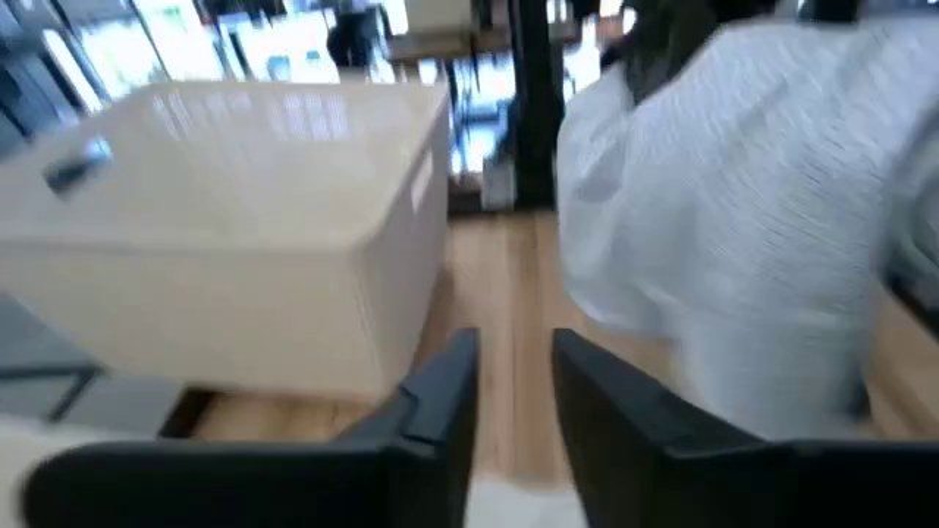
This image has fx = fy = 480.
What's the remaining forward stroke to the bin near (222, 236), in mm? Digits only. 215
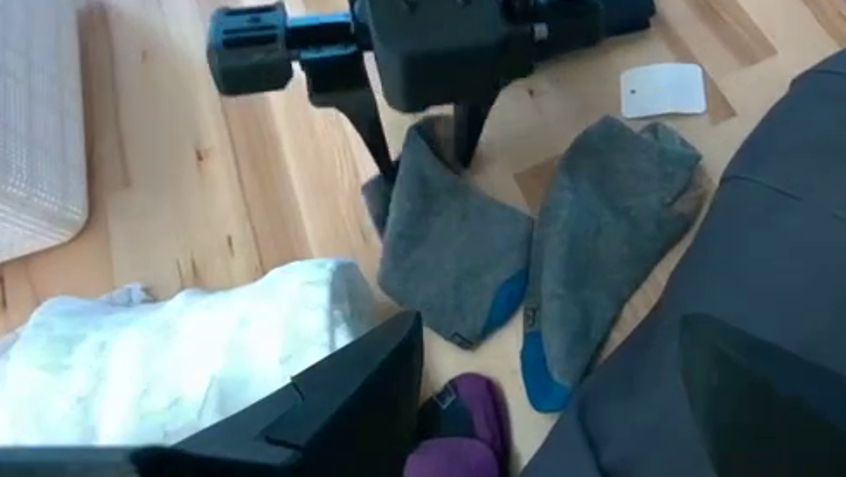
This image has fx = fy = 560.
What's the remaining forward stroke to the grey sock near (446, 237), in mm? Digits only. 188
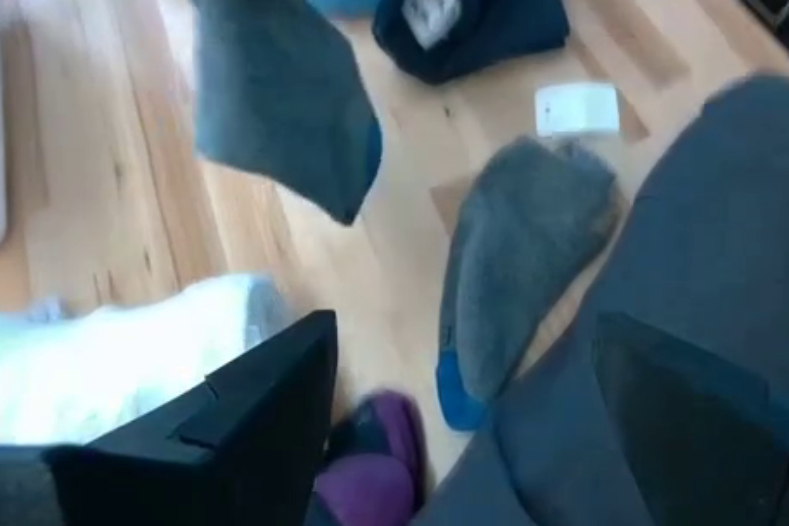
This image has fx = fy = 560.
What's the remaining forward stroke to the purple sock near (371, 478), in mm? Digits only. 101
